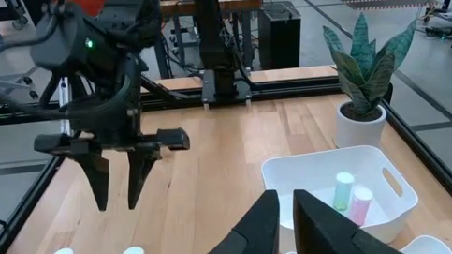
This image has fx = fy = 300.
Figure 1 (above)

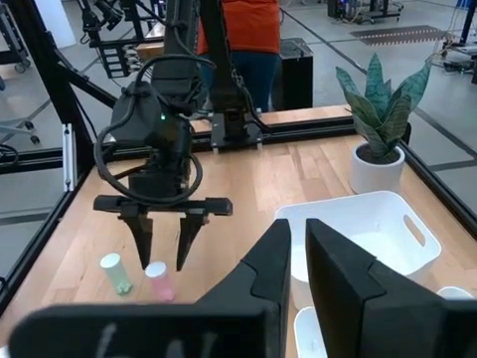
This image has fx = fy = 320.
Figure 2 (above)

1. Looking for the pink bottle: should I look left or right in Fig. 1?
right
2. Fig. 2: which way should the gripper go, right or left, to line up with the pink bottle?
left
